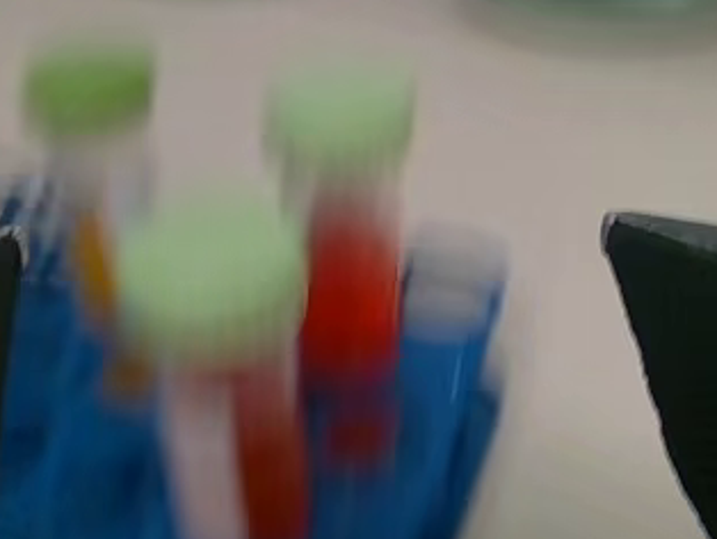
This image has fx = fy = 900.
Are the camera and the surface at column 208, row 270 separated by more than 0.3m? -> no
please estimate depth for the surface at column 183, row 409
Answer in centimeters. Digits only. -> 17.2
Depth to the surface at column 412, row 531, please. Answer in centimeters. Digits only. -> 20.6
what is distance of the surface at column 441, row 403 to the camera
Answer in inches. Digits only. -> 9.2
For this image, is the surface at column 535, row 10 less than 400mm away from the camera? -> no
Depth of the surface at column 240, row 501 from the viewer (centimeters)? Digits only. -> 18.9
